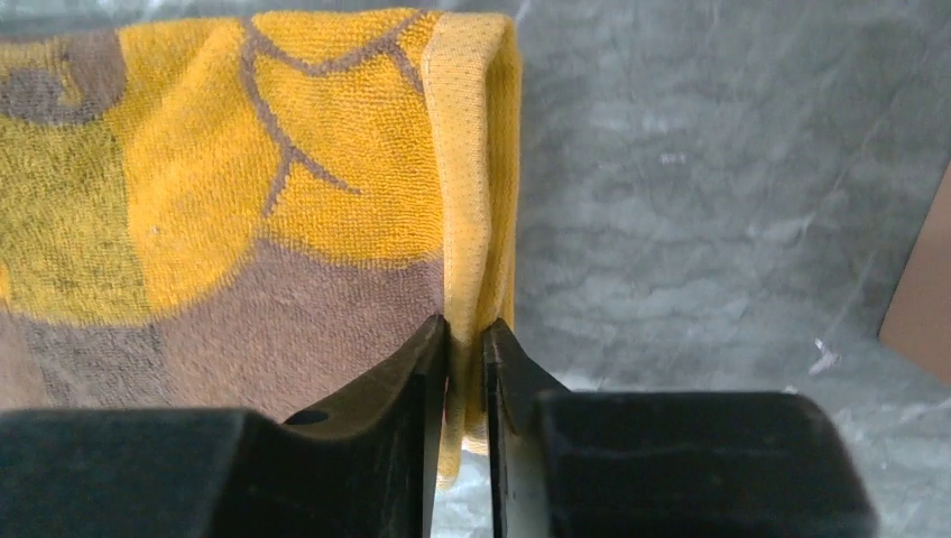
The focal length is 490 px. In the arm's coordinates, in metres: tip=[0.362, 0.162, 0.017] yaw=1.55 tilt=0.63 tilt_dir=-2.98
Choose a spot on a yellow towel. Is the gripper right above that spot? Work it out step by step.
Yellow towel: pixel (259, 163)
Where the gripper would land: (465, 327)
Gap right in the image ≈ -0.058 m
Gap up in the image ≈ 0.049 m
Image right, in the arm's axes = (cos(yaw), sin(yaw)) = (cos(1.55), sin(1.55)) = (0.021, 1.000)
Image up, in the arm's axes = (-sin(yaw), cos(yaw)) = (-1.000, 0.021)
Move = gap right · image right + gap up · image up = -0.058 · (0.021, 1.000) + 0.049 · (-1.000, 0.021) = (-0.050, -0.057) m
Target = tip + move = (0.362, 0.162) + (-0.050, -0.057) = (0.312, 0.105) m
Length of the move = √((-0.050)² + (-0.057)²) = 0.076 m
Lined up (within 0.02 m)? 0.076 ≥ 0.02, so no
